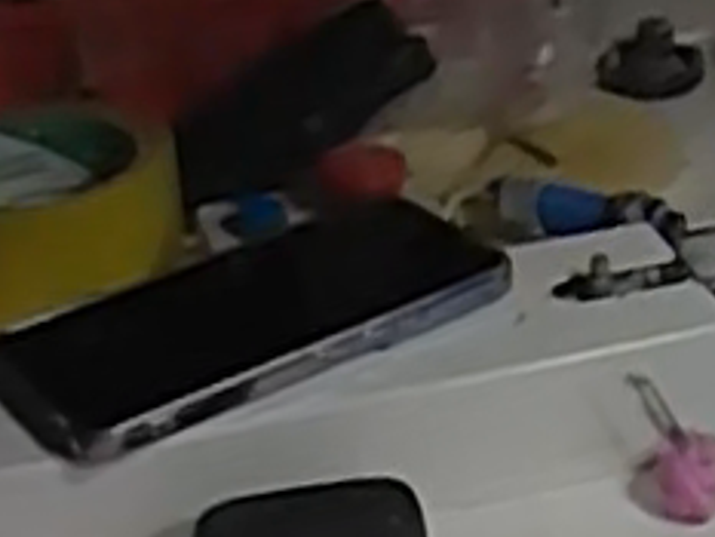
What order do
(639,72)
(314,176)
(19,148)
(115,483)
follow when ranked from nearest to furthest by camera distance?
(115,483)
(314,176)
(19,148)
(639,72)

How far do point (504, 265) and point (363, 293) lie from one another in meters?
0.05

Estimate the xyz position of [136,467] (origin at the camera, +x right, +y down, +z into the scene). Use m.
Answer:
(-0.059, 0.054, 0.491)

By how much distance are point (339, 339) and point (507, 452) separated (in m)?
0.06

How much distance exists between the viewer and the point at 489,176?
2.213 feet

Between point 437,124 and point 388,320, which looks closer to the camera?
point 388,320

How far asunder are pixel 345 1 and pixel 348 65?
0.113 feet

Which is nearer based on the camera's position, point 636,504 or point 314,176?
point 636,504

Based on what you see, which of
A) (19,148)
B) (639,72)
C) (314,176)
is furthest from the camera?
(639,72)

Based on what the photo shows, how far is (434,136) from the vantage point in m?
0.67

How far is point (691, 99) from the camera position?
78.3 cm

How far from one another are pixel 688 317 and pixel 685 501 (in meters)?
0.06

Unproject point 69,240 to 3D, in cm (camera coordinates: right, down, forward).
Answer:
(-10.2, -1.0, 64.6)

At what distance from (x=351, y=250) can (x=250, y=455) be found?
0.08 m

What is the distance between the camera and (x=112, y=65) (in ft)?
2.48

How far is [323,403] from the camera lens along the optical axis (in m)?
0.51

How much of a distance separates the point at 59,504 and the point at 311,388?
7.5 cm

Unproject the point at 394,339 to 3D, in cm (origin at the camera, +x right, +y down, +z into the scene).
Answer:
(1.1, 2.1, 52.6)

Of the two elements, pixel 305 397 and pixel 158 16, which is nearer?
pixel 305 397

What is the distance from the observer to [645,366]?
52.4cm

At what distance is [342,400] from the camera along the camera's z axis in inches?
19.90

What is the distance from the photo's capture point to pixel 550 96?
2.292 ft

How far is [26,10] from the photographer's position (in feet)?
2.43
